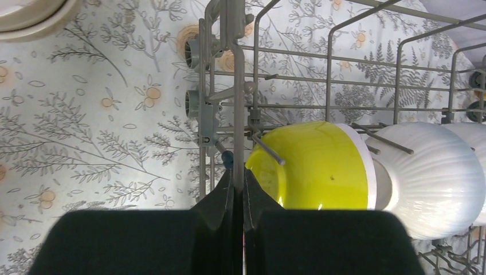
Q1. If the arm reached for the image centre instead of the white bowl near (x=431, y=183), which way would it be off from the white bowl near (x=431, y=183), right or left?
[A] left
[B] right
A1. A

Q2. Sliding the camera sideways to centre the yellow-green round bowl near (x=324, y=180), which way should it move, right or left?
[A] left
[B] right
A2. B

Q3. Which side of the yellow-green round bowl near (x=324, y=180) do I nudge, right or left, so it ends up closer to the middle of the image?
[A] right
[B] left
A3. A

